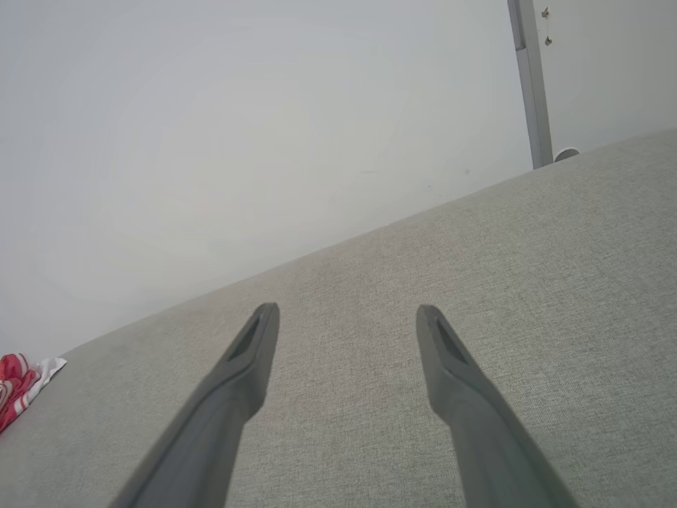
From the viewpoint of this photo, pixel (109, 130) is 545 mm away.
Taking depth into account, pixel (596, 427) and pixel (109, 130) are 675 mm apart.
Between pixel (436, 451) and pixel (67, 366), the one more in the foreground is pixel (436, 451).
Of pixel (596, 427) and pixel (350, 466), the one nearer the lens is pixel (596, 427).
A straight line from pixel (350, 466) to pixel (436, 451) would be 52 mm long.
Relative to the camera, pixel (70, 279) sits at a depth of 701 mm.
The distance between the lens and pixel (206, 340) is 381 mm.
